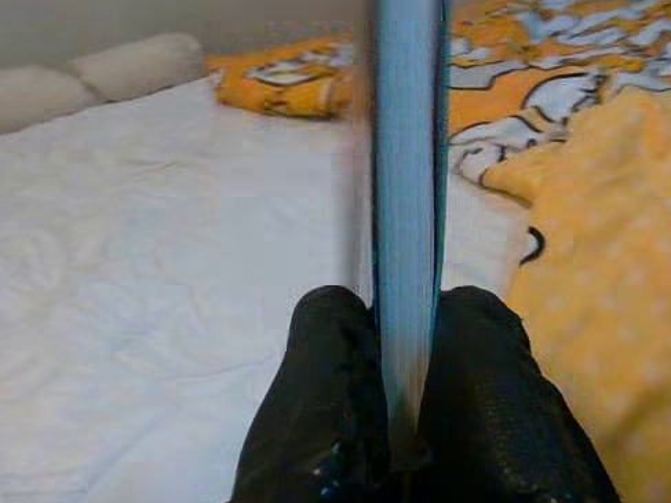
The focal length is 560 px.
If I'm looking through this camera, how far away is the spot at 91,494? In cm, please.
33.9 cm
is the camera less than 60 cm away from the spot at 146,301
Yes
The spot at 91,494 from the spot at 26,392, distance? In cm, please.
12.6 cm
